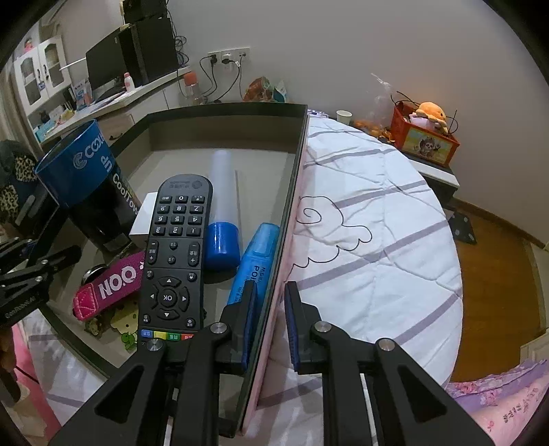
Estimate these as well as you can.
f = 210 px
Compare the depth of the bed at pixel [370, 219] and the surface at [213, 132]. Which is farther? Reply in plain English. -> Checking the bed at pixel [370, 219] against the surface at [213, 132], the farther from the camera turns out to be the surface at [213, 132].
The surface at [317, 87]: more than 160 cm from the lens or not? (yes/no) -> No.
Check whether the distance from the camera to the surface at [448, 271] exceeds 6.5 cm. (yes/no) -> Yes.
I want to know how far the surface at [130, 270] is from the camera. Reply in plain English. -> Relative to the camera, the surface at [130, 270] sits at a depth of 12.5 cm.
